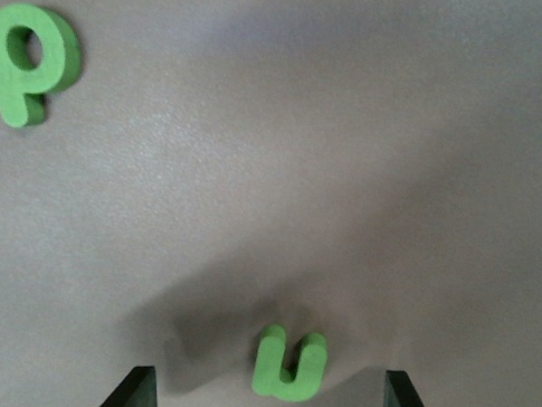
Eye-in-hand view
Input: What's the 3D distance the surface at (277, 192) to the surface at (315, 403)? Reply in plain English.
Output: Around 8.0 cm.
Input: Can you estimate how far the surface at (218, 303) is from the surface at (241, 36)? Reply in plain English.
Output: It comes to 8.6 cm.
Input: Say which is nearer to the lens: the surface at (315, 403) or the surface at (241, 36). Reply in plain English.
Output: Looks like the surface at (241, 36).
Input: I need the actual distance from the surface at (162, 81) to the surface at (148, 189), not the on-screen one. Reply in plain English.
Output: Straight line: 3.4 cm.
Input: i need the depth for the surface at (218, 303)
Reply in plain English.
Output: Close to 15.0 cm.
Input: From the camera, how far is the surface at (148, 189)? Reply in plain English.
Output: It's 14.3 cm away.
